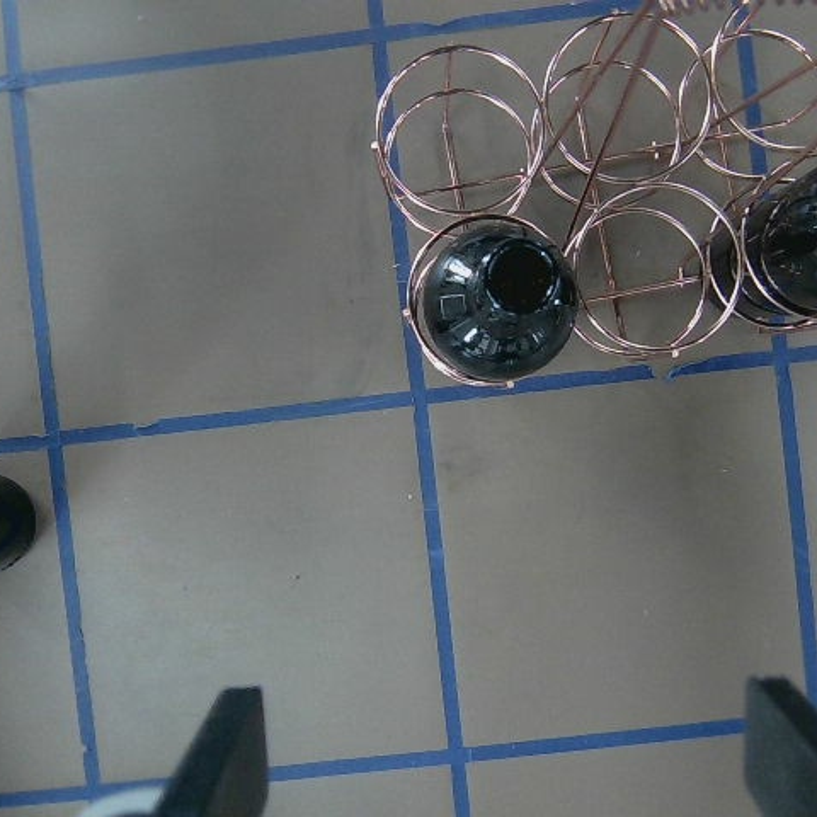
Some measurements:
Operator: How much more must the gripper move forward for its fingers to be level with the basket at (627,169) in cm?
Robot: Approximately 37.1 centimetres.
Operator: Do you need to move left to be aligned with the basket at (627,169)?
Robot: No.
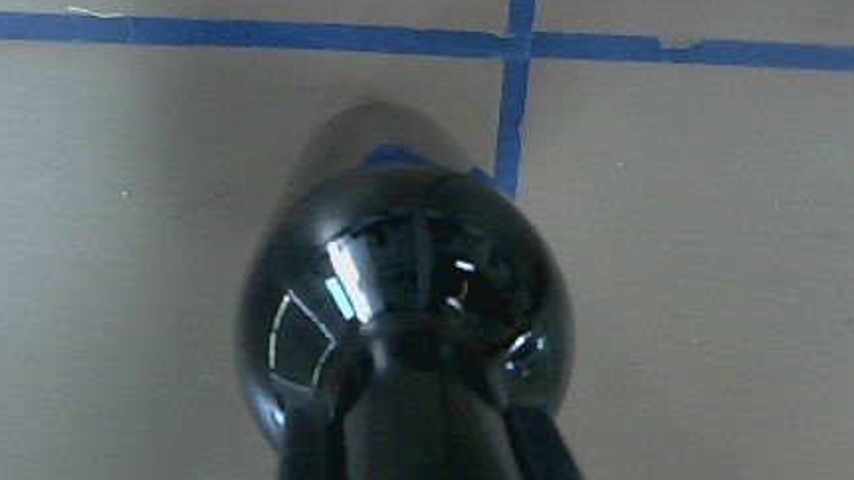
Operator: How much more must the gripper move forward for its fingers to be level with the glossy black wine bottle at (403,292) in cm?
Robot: Approximately 2.1 centimetres.
